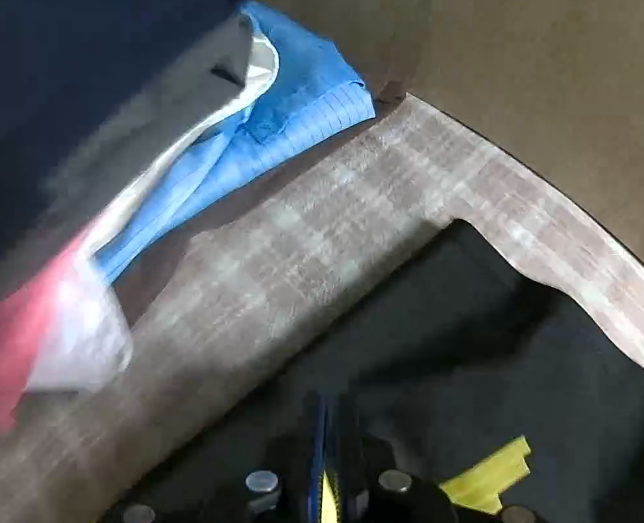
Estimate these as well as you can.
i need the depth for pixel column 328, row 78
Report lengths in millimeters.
187 millimetres
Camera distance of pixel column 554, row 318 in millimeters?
172 millimetres
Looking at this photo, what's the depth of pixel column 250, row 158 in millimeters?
187 millimetres
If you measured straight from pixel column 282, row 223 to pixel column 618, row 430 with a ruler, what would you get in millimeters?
221 millimetres
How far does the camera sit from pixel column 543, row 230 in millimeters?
216 millimetres
